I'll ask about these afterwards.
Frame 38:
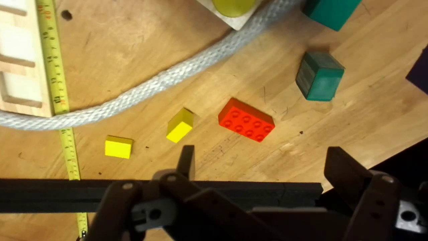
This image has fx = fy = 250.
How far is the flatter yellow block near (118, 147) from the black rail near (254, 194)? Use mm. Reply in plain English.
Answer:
About 219 mm apart.
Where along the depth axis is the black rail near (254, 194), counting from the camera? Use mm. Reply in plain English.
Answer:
The depth is 395 mm.
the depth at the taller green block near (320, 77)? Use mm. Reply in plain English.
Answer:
Its depth is about 238 mm.
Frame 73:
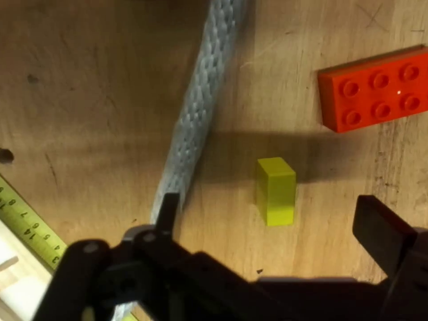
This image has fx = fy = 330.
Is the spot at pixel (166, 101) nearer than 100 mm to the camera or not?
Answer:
No.
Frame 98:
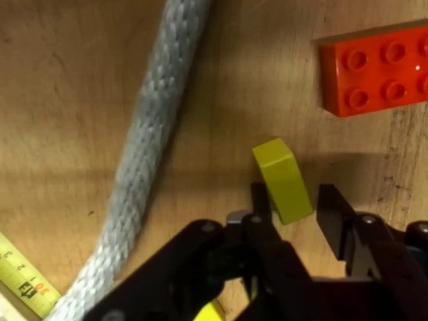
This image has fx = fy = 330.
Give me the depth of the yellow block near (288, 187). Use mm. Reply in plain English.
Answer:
148 mm.
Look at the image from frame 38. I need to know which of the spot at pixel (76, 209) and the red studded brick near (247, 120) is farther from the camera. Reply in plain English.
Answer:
The spot at pixel (76, 209), it's more distant.
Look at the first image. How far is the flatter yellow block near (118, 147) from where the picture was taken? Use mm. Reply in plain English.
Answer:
323 mm, roughly.
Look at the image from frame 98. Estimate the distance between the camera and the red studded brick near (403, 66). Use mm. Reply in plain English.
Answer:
It's roughly 134 mm from the lens.
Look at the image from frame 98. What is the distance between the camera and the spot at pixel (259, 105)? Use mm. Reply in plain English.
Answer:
I'd say 159 mm.
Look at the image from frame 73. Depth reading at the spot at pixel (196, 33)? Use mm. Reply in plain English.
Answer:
It's roughly 174 mm from the lens.
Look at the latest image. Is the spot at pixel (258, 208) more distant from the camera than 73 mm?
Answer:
Yes.
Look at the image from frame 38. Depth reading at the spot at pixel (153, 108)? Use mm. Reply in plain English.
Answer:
It's about 299 mm away.
